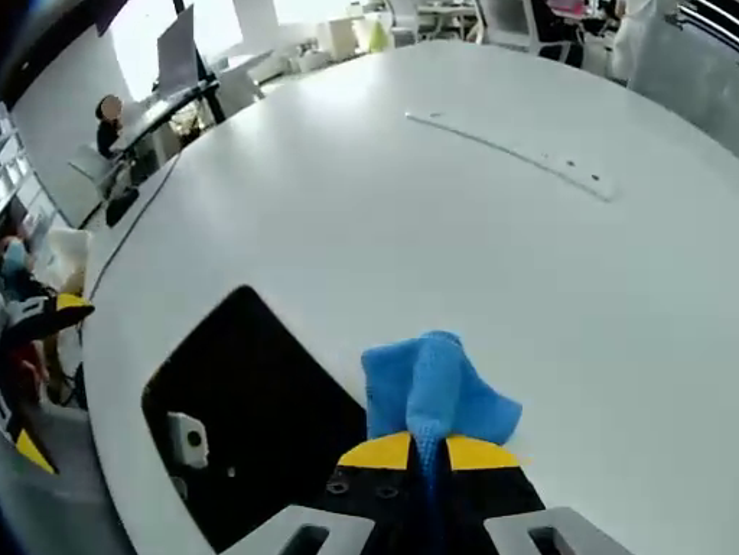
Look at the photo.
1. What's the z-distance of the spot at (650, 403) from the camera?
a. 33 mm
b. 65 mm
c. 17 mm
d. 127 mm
d. 127 mm
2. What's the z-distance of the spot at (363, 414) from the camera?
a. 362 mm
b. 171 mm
b. 171 mm
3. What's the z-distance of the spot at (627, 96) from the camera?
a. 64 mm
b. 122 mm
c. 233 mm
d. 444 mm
d. 444 mm
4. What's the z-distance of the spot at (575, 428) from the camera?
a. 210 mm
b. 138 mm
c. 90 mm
b. 138 mm
